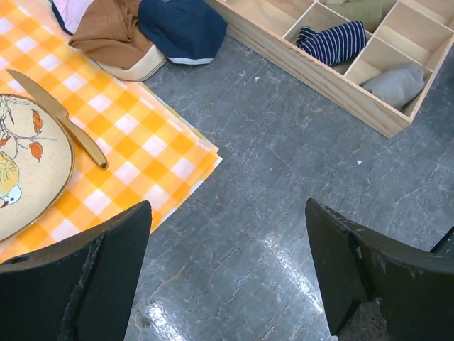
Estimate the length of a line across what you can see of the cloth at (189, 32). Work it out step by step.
Real size ~ 12.2 cm
Opposite edges: (142, 32), (225, 32)
Size in the image = 225 - 142 = 83 px
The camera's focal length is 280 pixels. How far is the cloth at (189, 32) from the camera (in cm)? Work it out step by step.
Distance from the camera = focal length * real size / size in the image = 280 * 12.2 / 83 = 41.2 cm
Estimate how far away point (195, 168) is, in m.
0.36
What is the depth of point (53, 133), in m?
0.35
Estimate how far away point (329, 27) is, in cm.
46.2
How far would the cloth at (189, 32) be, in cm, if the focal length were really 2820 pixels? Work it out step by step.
Distance from the camera = focal length * real size / size in the image = 2820 * 12.2 / 83 = 414.5 cm
